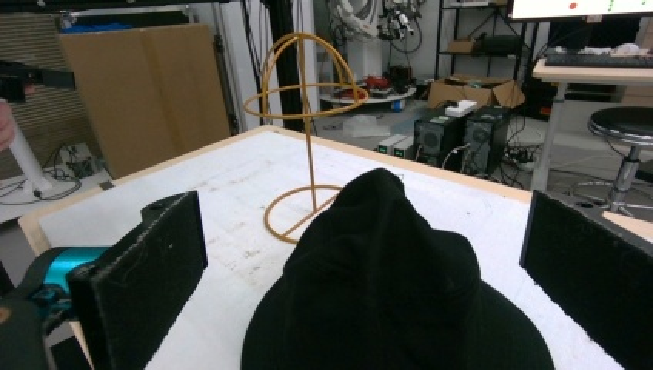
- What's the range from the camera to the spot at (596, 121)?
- 121.1 cm.
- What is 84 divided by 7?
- 12
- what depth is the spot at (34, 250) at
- 51.4 cm.
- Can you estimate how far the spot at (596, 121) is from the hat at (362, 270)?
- 142.8 cm.
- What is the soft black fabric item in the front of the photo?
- It is a black hat.
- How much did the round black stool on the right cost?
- The photo can't tell me that.
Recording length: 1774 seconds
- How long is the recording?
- 1774 seconds
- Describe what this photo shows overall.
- A black hat is close to the camera, between two dark gripper jaws, above a white table with a pale wooden edge. A gold-coloured wire stand with a domed top is on the table. Behind it is a cluttered workspace with cardboard, computer cases, cables, a stool and a desk.
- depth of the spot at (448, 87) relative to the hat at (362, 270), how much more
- 243.8 cm.
